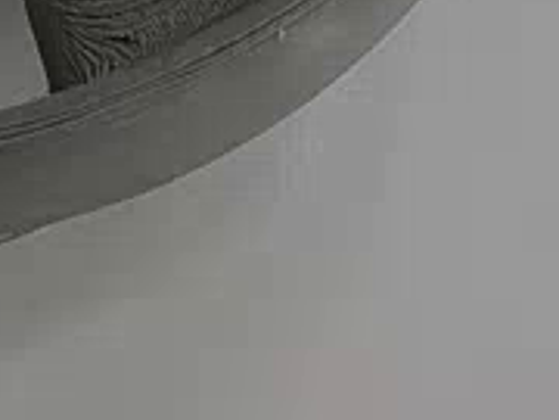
front-most of the surface at (x=333, y=113), the surface at (x=57, y=104)	the surface at (x=57, y=104)
the surface at (x=1, y=48) camera distance	22 cm
camera-to-surface at (x=448, y=169) distance	21 cm
camera range to the surface at (x=243, y=334)	20 cm
estimated depth of the surface at (x=343, y=54)	11 cm
the surface at (x=545, y=294) z-depth	20 cm
